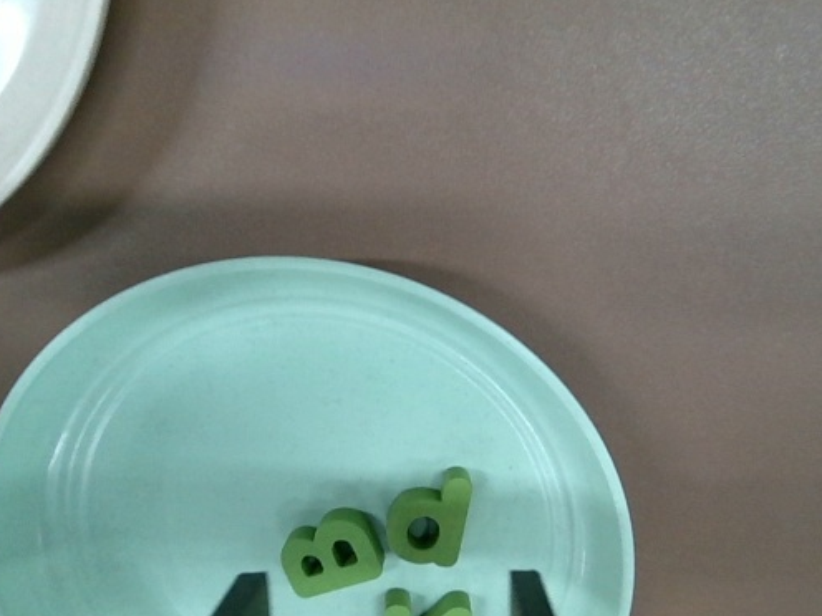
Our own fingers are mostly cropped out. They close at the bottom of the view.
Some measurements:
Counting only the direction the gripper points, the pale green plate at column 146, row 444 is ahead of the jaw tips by 46 mm.
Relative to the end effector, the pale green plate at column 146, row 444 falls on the left.
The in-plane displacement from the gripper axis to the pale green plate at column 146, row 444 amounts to 80 mm to the left and 29 mm up.
